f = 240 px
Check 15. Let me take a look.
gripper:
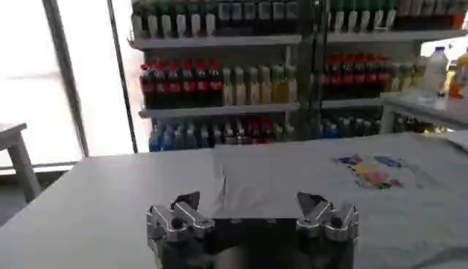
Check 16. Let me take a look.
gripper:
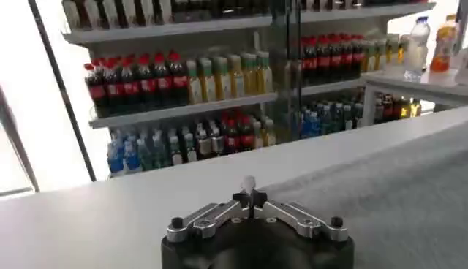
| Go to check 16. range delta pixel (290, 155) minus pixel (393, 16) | -1.19 meters |
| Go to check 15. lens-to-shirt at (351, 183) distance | 0.44 meters |
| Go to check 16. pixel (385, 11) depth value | 1.26 meters |
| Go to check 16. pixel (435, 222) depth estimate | 0.25 meters |
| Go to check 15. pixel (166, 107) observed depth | 1.32 meters |
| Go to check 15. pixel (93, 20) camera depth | 1.71 meters |
